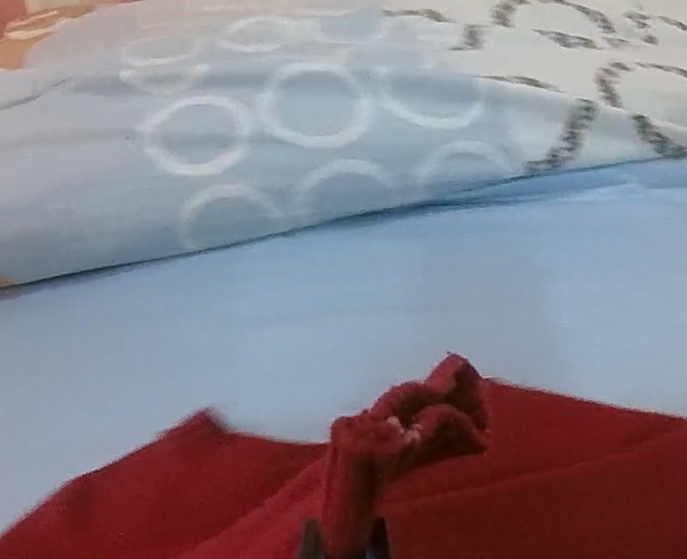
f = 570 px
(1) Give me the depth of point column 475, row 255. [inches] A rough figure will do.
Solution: roughly 17 in
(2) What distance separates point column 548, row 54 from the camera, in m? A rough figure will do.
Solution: roughly 0.53 m
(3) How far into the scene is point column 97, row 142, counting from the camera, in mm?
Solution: roughly 454 mm
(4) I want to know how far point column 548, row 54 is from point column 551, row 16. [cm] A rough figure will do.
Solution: roughly 12 cm
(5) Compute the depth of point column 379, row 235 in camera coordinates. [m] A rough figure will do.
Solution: roughly 0.47 m
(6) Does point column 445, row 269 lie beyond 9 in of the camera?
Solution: yep
